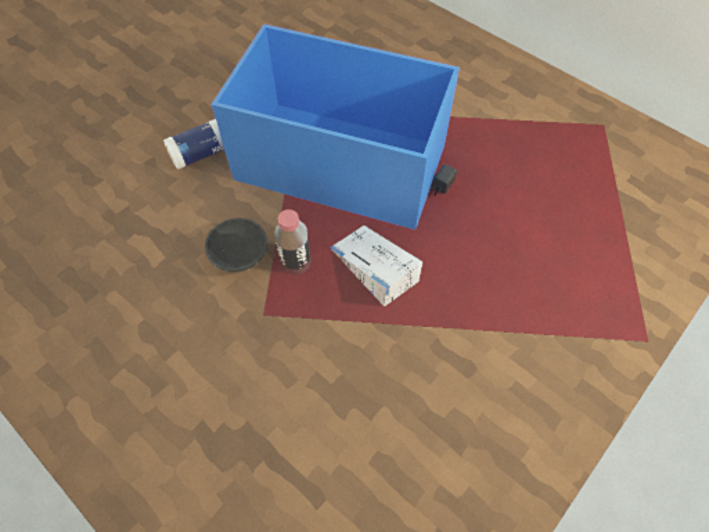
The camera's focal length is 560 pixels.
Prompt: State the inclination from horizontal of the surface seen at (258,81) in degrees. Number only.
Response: 90

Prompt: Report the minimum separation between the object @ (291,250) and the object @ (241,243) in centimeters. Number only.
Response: 2.1

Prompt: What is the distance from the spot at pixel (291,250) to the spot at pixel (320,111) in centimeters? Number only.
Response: 35.4

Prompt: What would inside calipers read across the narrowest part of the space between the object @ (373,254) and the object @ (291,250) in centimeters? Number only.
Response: 3.7

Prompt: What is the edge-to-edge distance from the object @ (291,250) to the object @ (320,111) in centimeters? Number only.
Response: 9.8

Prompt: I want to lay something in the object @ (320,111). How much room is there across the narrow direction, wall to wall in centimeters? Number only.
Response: 18.7

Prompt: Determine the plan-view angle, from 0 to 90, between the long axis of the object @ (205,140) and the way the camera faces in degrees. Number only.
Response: 60

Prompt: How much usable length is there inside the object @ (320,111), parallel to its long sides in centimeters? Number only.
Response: 32.6

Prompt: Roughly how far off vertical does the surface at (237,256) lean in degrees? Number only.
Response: 88

